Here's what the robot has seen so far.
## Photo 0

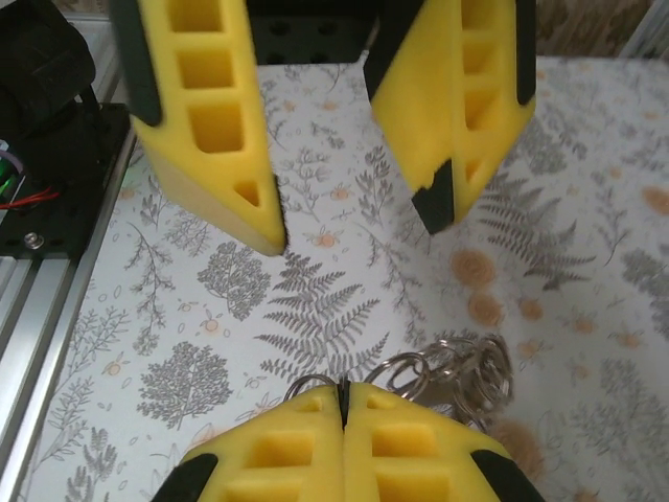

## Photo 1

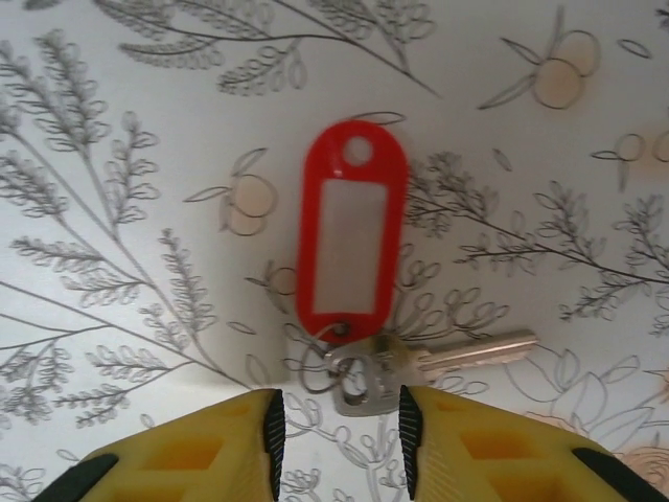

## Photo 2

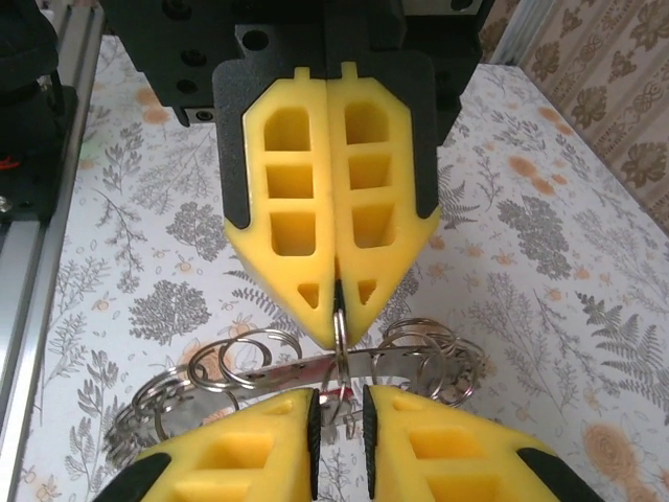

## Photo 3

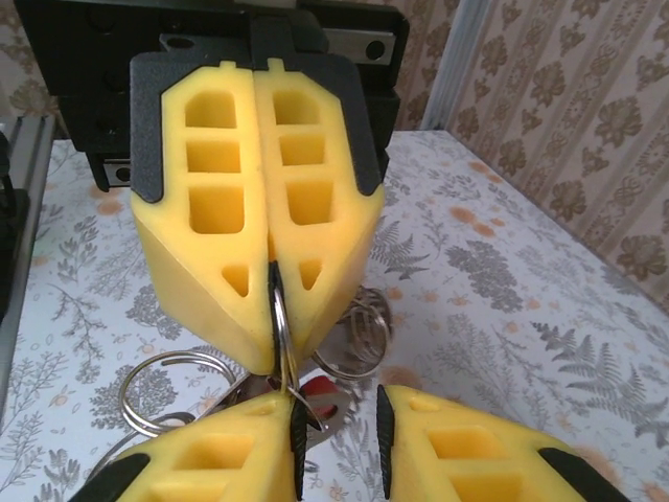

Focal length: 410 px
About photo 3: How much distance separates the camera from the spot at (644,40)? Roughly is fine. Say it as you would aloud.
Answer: Twenty-one inches.
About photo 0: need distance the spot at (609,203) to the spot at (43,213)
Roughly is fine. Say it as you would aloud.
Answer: Twenty-one inches.
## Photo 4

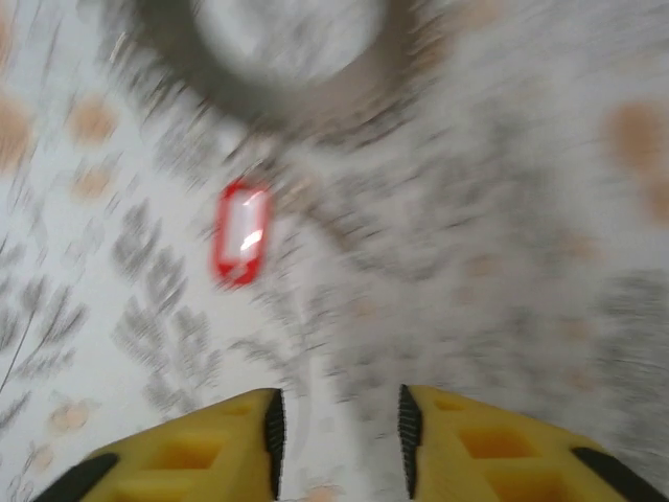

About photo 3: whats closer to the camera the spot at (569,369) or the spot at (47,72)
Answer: The spot at (47,72).
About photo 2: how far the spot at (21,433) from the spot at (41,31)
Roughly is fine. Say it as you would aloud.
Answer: Twelve inches.
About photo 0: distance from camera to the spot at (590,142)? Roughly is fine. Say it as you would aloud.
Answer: Nineteen inches.
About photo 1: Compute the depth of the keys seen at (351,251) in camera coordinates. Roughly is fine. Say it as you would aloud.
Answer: Four inches.
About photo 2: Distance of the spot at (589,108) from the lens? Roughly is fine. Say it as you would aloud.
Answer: Twenty-seven inches.
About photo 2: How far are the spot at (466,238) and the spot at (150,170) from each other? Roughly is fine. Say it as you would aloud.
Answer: Fourteen inches.
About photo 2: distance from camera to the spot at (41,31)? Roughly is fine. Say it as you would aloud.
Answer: Thirteen inches.
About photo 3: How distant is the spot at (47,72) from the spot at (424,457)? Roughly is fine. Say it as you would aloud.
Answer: Five inches.
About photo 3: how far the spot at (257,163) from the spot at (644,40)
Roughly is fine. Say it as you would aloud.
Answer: Twenty-seven inches.
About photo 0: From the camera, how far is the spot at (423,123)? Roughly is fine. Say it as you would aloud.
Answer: Four inches.
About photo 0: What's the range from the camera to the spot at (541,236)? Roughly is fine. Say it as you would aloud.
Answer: Fifteen inches.
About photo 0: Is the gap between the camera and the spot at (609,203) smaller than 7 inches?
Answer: No.
